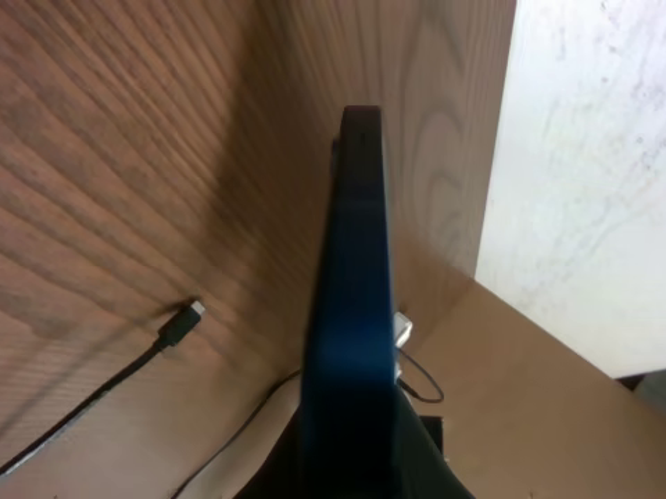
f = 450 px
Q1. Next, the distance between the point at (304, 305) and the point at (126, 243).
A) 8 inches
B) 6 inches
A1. A) 8 inches

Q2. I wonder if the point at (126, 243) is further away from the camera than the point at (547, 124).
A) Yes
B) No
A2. B) No

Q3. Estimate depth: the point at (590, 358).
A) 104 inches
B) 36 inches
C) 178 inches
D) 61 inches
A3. B) 36 inches

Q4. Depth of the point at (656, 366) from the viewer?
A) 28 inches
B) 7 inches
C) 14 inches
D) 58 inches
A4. A) 28 inches

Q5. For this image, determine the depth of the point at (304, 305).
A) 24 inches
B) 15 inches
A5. B) 15 inches

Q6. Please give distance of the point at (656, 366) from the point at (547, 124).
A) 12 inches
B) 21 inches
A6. B) 21 inches

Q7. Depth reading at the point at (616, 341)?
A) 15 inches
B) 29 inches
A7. B) 29 inches

